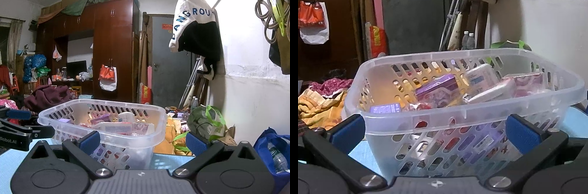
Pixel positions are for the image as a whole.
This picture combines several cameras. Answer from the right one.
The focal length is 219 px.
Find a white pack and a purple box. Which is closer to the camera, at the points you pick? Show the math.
White pack: pixel (489, 91), depth ≈ 24.7 cm
Purple box: pixel (438, 89), depth ≈ 33.0 cm
Depths: 24.7 < 33.0
Closer to the camera: white pack
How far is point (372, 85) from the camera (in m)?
0.322
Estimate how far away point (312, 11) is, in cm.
191.4
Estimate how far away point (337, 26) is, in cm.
208.0
